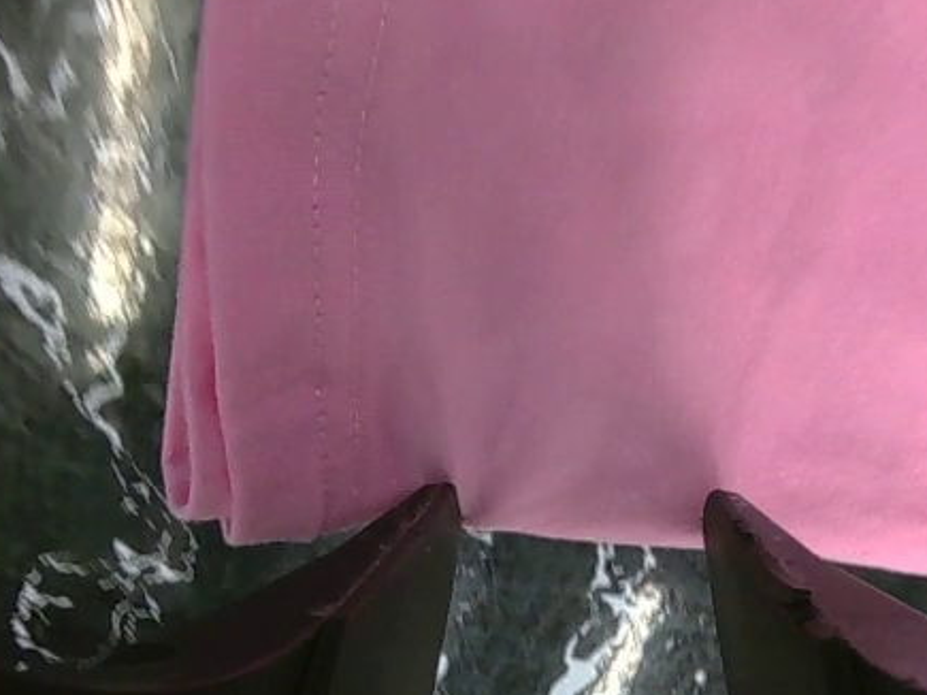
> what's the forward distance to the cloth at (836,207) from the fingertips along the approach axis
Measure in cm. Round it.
About 3 cm, forward only.
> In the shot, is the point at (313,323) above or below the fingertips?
The point at (313,323) appears above the fingertips in the shot.
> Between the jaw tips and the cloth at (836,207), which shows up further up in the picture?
In the picture, the cloth at (836,207) appears further up.
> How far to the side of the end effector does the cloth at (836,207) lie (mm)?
Best guess: 43 mm to the right.
